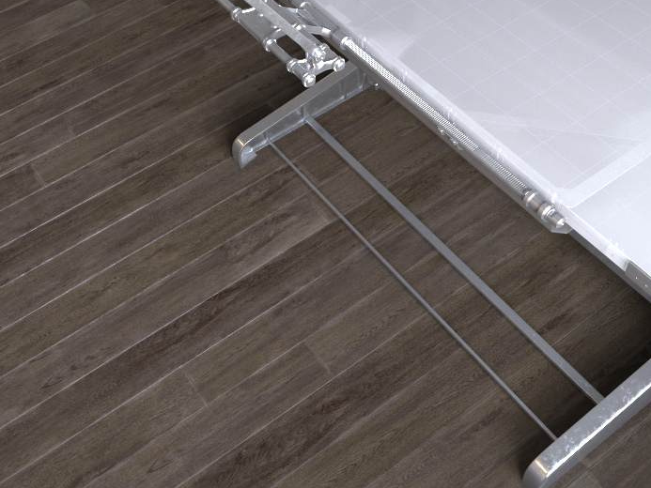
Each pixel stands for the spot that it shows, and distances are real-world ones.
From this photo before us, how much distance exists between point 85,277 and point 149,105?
0.56 m

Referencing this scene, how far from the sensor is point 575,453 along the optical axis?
1.50 meters

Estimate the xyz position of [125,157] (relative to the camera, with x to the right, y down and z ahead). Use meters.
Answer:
(-0.51, -0.22, 2.13)

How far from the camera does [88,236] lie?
78.4 inches

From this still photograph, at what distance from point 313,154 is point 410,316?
0.53 metres

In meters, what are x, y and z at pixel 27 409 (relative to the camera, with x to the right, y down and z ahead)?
(-0.61, 0.34, 1.74)

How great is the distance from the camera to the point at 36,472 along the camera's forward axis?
1655 mm

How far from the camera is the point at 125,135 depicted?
85.8 inches

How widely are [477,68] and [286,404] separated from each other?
86cm

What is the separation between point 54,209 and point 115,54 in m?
0.57

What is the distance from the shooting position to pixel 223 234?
6.43ft

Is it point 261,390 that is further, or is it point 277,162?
point 277,162

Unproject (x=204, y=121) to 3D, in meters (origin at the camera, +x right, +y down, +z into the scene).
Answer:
(-0.32, -0.32, 2.18)

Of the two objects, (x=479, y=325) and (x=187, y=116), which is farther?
(x=187, y=116)

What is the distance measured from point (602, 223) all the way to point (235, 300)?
1063 mm

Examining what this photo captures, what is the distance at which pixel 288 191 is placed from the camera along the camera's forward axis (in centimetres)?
202

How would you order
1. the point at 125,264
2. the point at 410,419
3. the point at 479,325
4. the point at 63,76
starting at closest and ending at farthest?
the point at 410,419 < the point at 479,325 < the point at 125,264 < the point at 63,76

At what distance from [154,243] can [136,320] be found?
207 millimetres

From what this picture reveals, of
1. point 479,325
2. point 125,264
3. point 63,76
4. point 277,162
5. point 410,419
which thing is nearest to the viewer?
point 410,419

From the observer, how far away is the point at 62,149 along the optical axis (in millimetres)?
2167

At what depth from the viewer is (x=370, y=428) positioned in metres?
1.65

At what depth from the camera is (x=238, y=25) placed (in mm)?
2405

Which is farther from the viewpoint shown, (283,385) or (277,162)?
(277,162)
